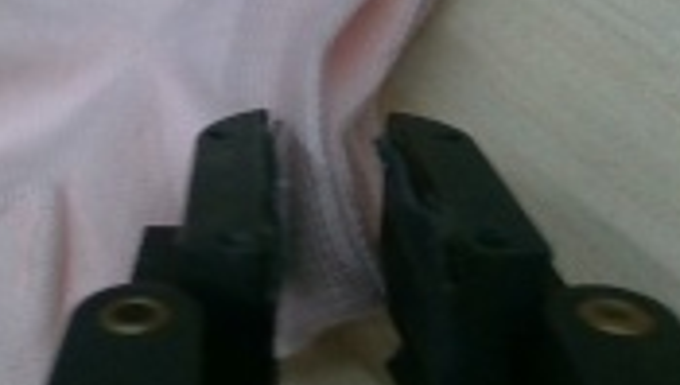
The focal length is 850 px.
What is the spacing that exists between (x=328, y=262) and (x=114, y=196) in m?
0.029

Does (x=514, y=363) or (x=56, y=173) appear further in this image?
(x=56, y=173)

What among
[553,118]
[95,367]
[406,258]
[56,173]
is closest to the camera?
[95,367]

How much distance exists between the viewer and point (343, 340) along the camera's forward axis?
12.2 centimetres

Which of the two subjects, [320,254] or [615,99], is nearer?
[320,254]

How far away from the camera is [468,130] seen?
0.428 feet

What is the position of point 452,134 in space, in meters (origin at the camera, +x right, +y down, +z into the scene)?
(0.012, -0.006, 0.094)

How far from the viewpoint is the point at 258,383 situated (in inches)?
2.99

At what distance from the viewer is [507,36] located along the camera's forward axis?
0.436 feet

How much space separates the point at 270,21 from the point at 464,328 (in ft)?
0.158

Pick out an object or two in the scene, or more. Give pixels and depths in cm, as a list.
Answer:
- sock (75, 33): 12.2 cm

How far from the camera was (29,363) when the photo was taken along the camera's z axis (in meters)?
0.099

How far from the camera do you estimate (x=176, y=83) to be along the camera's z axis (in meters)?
0.111

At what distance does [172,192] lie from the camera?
0.338 ft

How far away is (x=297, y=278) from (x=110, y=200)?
0.027 m

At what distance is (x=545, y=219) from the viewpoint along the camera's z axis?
4.96 inches

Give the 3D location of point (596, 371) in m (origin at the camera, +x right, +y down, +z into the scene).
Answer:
(0.019, 0.013, 0.066)
